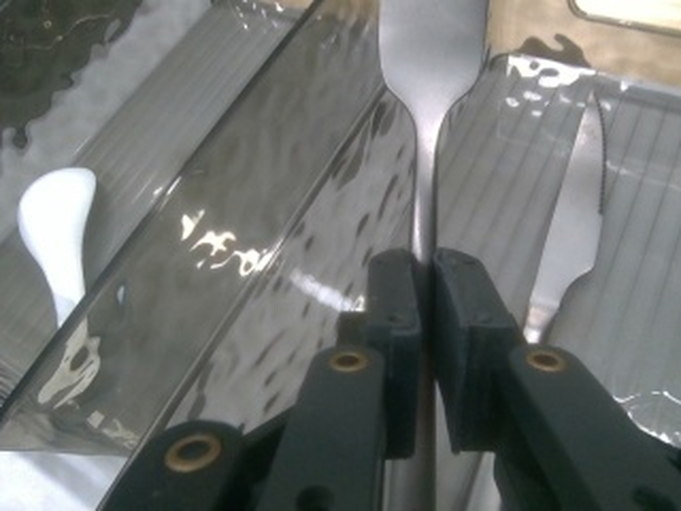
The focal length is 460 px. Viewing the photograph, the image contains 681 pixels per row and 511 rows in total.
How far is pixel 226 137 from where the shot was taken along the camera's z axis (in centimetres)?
16.1

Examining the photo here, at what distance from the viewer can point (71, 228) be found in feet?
0.779

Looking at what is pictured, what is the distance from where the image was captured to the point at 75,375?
143 mm

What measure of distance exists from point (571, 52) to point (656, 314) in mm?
137

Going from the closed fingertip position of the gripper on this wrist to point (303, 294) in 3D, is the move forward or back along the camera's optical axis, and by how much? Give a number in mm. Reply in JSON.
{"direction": "forward", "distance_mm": 43}

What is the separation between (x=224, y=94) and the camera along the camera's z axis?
276mm

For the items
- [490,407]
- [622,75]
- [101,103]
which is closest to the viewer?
[490,407]

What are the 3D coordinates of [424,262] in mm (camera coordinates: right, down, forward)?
(16, 1, 87)

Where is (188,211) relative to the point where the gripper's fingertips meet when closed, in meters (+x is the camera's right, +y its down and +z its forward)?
(-0.069, -0.021, 0.048)

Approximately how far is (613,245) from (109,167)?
0.857ft

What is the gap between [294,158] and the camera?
0.201 metres

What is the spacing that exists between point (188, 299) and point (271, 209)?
5.0 cm

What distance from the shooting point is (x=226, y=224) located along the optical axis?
0.585 feet

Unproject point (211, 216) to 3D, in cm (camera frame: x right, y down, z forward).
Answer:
(-4.5, -1.4, 16.9)

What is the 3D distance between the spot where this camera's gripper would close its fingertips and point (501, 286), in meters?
0.091

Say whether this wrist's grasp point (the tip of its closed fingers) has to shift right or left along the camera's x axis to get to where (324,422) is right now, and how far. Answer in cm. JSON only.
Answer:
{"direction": "left", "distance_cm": 2.0}

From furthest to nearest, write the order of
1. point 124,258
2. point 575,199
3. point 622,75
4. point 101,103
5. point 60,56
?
point 101,103 → point 60,56 → point 622,75 → point 575,199 → point 124,258

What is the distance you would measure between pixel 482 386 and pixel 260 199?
139 mm

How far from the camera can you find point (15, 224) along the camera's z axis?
0.267 meters

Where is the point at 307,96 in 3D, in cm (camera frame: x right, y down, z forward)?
(-1.3, -6.5, 19.2)

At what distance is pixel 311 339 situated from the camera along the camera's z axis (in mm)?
170

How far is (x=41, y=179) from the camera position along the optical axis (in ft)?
0.818

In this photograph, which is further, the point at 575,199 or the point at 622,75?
the point at 622,75

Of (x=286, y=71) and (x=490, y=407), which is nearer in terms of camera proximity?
(x=490, y=407)

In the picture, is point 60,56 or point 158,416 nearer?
point 158,416

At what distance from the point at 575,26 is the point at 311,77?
0.433ft

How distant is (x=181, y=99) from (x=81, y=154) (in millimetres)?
65
